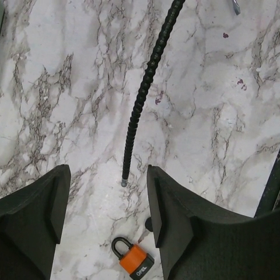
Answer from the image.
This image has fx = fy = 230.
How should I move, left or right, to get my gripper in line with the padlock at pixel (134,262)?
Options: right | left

right

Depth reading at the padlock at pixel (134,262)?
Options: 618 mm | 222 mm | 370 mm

370 mm

